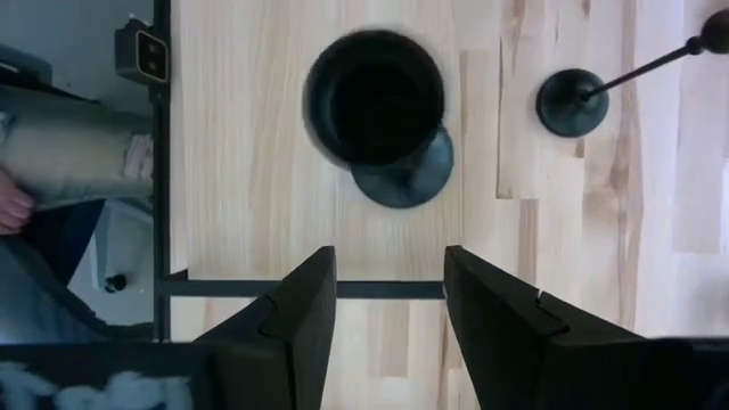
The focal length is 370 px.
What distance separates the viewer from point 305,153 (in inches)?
10.21

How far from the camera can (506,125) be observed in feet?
1.26

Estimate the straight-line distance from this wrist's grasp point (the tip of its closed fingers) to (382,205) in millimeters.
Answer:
147

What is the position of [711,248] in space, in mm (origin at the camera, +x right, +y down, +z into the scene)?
(352, 46, 371)

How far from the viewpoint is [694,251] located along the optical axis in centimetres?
37.2

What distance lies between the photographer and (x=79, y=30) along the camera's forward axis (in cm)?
128.5

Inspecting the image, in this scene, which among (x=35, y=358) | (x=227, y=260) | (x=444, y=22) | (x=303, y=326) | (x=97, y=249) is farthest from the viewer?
(x=97, y=249)

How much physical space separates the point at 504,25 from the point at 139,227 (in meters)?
1.43

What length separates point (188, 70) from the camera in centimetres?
26.5

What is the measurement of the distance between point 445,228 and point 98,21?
5.109 ft

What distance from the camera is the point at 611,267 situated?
1.252 ft

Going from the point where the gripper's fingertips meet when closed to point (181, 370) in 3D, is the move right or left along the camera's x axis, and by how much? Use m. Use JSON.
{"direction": "left", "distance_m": 0.027}

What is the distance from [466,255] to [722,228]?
431 millimetres

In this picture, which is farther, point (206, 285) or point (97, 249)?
point (97, 249)

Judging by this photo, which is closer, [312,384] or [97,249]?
[312,384]

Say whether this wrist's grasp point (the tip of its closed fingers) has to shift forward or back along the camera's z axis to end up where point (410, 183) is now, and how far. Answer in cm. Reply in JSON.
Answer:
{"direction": "forward", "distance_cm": 13.1}

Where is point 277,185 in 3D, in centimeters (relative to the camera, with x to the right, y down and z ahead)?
(-6.0, -1.3, 26.2)

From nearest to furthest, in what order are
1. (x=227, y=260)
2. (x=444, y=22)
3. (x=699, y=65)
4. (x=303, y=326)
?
(x=303, y=326) → (x=444, y=22) → (x=227, y=260) → (x=699, y=65)

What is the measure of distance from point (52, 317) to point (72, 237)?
6.94 inches

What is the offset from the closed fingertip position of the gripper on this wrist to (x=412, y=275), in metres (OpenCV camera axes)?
(0.024, 0.030, 0.146)

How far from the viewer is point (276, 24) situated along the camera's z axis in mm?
258

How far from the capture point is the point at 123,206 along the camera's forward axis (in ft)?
4.49

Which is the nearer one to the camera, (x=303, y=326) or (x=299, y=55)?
(x=303, y=326)

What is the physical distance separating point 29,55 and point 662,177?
1.28 meters

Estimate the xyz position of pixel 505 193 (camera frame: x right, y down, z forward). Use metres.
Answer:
(0.150, -0.011, 0.389)

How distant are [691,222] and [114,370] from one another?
491mm

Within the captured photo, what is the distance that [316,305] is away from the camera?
7.7cm
